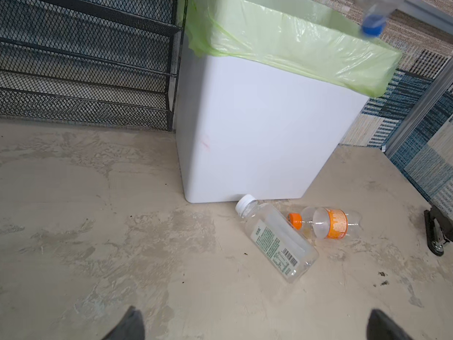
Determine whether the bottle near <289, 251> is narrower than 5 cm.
no
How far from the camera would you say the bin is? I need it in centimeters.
31.9 cm
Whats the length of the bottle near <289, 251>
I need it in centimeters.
15.6 cm
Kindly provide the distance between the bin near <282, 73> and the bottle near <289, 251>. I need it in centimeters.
24.6 cm
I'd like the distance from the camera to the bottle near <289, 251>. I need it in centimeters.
38.8 cm
